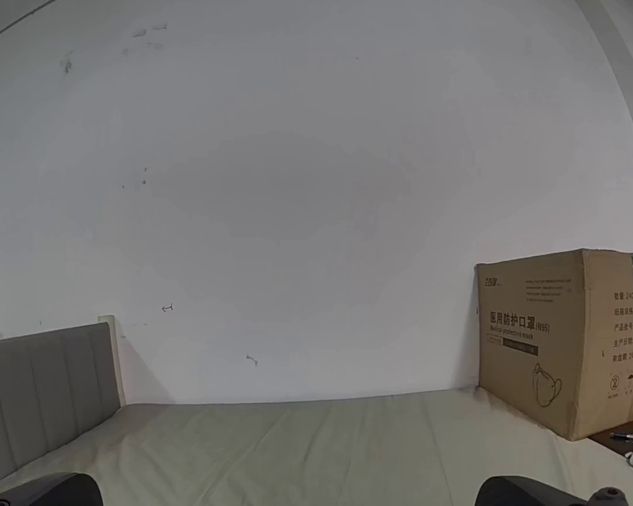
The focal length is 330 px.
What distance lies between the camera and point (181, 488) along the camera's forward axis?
53.4 cm

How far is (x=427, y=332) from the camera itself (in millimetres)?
1241

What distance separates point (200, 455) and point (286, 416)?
34.9 centimetres

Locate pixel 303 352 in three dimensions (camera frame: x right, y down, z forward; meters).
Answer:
(-0.048, 0.378, 1.218)

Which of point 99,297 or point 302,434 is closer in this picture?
point 302,434

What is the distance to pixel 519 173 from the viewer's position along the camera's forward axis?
133.1cm

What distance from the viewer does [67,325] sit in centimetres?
120.3

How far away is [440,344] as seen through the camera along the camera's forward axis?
1.236 m

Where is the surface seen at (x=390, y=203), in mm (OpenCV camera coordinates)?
(292, -202, 1304)

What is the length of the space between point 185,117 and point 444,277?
128.6 cm

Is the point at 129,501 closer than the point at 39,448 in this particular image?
Yes

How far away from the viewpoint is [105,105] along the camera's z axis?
1346mm

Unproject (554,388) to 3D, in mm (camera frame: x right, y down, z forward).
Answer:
(683, 342, 728)

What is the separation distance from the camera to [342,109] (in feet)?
4.438

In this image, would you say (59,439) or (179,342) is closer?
(59,439)

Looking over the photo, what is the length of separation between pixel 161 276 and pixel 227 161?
54.1 cm

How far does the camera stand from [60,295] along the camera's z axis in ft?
4.004

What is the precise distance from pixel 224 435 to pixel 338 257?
76.0 cm

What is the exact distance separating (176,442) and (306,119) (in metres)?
1.289

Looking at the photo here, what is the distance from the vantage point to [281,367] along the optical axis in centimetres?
120.7

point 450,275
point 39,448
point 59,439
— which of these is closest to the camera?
point 39,448

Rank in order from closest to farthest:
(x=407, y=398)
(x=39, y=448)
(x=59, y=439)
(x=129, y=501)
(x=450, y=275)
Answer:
(x=129, y=501)
(x=39, y=448)
(x=59, y=439)
(x=407, y=398)
(x=450, y=275)

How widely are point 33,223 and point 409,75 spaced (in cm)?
192.6
